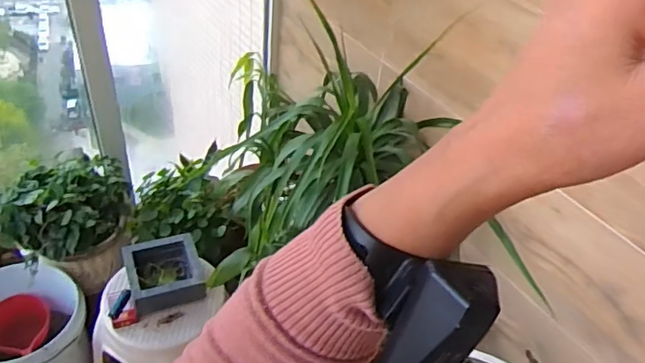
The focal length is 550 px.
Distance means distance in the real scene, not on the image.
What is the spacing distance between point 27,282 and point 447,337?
4.621 ft

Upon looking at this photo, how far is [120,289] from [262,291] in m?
1.099

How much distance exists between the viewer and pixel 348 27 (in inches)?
57.49

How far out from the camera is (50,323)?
141.6 centimetres

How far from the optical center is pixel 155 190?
1628mm

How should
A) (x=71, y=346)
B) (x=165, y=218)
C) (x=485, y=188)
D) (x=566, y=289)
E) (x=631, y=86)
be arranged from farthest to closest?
(x=165, y=218) > (x=71, y=346) > (x=566, y=289) > (x=485, y=188) > (x=631, y=86)

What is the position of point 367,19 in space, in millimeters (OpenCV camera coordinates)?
(113, -403, 1391)

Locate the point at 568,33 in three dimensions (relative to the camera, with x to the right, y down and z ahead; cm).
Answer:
(8.6, -5.2, 19.4)

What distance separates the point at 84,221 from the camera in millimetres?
1343

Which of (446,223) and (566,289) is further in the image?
(566,289)

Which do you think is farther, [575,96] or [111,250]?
[111,250]

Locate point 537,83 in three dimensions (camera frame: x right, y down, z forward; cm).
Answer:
(7.9, -3.6, 20.3)

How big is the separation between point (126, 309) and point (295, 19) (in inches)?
35.85

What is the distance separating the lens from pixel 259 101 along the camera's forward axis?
163.8 cm

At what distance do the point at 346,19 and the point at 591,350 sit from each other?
3.210ft

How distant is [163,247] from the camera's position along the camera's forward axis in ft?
4.301

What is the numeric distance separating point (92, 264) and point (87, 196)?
17.7 centimetres

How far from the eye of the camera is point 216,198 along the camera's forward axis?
1.552 metres

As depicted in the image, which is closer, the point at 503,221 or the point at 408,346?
the point at 408,346

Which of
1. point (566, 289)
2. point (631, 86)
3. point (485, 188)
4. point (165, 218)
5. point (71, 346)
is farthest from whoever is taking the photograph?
point (165, 218)

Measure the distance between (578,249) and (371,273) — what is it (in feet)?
3.221

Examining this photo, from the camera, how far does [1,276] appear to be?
1.372m

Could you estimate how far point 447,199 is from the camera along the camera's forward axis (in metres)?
0.233
